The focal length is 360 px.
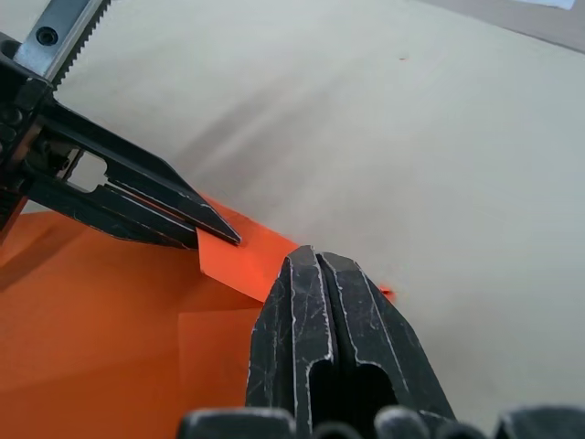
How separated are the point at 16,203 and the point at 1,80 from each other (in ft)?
0.130

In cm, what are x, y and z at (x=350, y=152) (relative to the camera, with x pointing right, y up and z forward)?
(2.7, 3.0, 16.7)

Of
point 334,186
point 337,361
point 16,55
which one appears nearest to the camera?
point 337,361

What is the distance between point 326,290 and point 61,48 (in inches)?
4.28

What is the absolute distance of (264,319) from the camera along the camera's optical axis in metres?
0.068

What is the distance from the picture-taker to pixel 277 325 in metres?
0.066

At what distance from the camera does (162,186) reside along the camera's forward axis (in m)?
0.124

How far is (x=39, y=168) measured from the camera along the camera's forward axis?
116 millimetres

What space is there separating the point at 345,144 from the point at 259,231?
61mm

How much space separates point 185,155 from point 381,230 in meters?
0.104

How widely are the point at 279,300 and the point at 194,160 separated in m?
0.124

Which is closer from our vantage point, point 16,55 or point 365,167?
point 16,55

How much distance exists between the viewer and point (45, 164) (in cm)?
11.7

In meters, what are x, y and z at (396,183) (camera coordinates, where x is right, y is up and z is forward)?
(0.044, 0.014, 0.153)

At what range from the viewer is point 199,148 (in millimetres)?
181

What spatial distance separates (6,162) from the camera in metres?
0.105

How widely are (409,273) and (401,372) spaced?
7.6cm

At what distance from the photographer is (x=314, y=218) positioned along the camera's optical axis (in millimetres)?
149

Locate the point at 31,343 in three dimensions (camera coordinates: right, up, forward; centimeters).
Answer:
(-9.4, -4.6, 12.7)

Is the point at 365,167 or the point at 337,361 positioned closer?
the point at 337,361

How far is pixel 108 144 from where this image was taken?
12.2 cm

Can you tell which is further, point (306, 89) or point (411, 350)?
point (306, 89)

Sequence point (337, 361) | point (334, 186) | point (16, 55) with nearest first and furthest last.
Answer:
1. point (337, 361)
2. point (16, 55)
3. point (334, 186)
